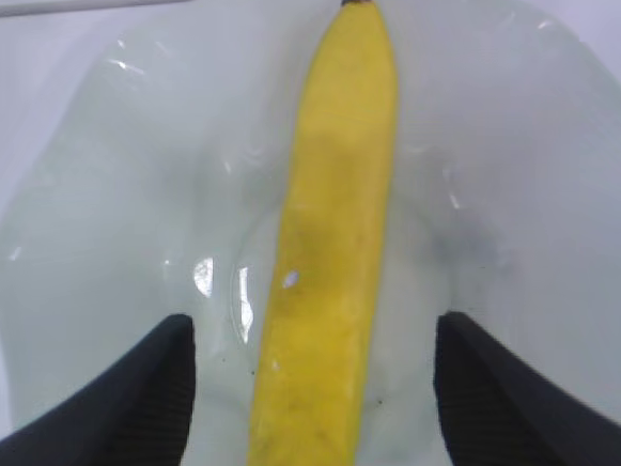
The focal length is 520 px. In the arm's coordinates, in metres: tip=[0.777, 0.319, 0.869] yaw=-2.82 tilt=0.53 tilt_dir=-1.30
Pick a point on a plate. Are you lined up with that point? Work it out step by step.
Plate: pixel (125, 187)
Going straight down, the gripper lands at: (309, 336)
Gap right in the image ≈ -0.066 m
Gap up in the image ≈ 0.051 m
Image right, in the arm's axes = (cos(yaw), sin(yaw)) = (cos(-2.82), sin(-2.82)) = (-0.949, -0.316)
Image up, in the arm's axes = (-sin(yaw), cos(yaw)) = (0.316, -0.949)
Move = gap right × image right + gap up × image up = -0.066 × (-0.949, -0.316) + 0.051 × (0.316, -0.949) = (0.079, -0.028) m
New position = tip + move = (0.777, 0.319) + (0.079, -0.028) = (0.856, 0.291) m
Distance to move = √(0.079² + (-0.028)²) = 0.084 m
Lined up (within 0.02 m)? 0.084 ≥ 0.02, so no
